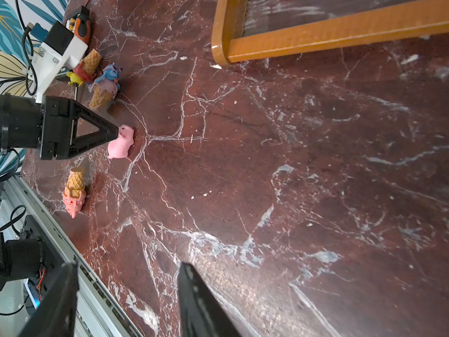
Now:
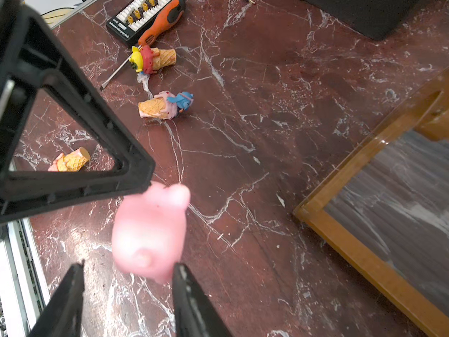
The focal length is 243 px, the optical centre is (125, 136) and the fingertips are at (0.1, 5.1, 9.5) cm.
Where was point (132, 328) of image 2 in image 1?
[172, 271]
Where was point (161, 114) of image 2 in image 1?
[104, 95]
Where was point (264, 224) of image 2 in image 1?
[215, 96]
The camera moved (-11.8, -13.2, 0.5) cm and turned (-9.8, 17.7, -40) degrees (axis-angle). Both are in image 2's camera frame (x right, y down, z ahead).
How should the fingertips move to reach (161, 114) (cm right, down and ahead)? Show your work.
Same point in image 1: (104, 95)
Lens distortion: small
Without the rotation = (104, 95) rotated by (9.8, -17.7, 40) degrees = (78, 19)
Shift in y = 19 - 114 = -95 px
Pixels from centre = 19 - 136 = -117 px
Depth = (focal length × move down - pixels from centre × move ahead) / shift = (243 × (-13.2) - (-117) × 0.5) / (-95) = (-3207.6 - (-58.5)) / (-95) = -3149.1 / (-95) = 33.1 cm
Right of the camera ≈ 4.9 cm
Down from the camera ≈ -2.8 cm
Offset = (right, down, depth) - fingertips = (4.9, -2.8, 33.1) - (0.1, 5.1, 9.5) = (4.8, -7.9, 23.6) cm
Between the fingers? no
